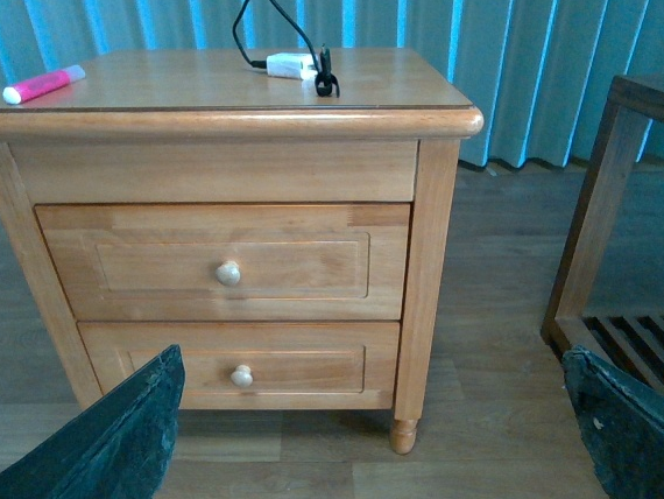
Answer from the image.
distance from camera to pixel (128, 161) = 0.43 metres
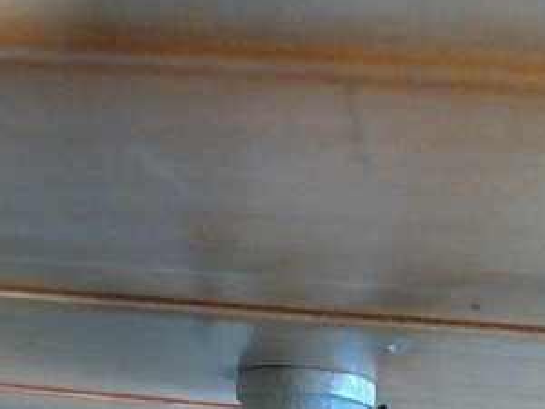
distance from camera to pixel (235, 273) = 0.07 metres
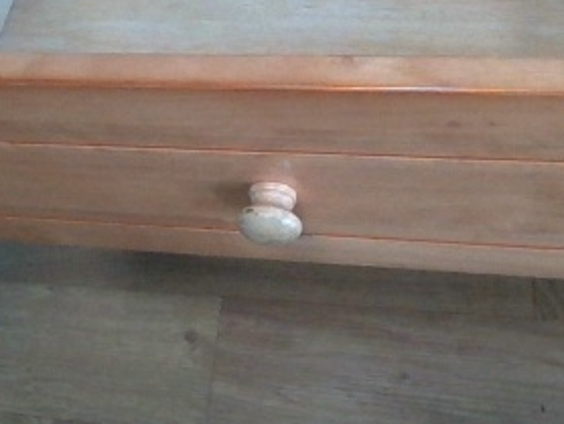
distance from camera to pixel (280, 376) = 0.63 metres
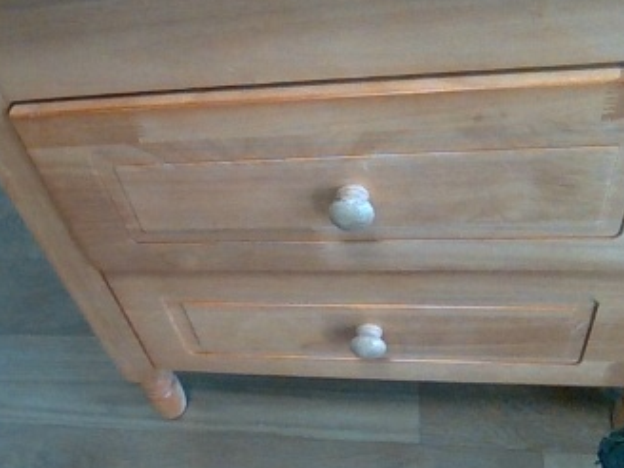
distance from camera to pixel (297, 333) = 0.57 metres
